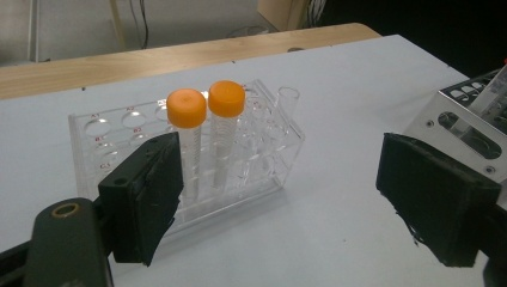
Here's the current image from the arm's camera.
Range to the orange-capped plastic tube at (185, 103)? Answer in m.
about 0.136 m

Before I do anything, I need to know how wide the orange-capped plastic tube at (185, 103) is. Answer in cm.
about 2.0 cm

